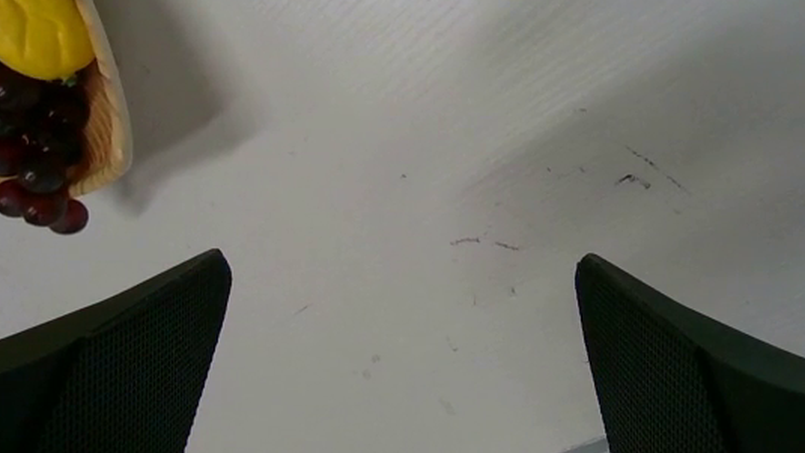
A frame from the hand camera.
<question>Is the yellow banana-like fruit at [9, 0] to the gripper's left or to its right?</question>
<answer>Left</answer>
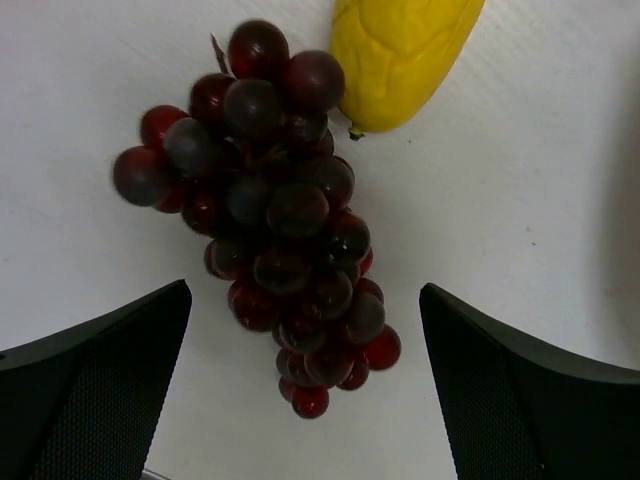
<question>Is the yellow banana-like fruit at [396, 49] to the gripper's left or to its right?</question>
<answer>Right</answer>
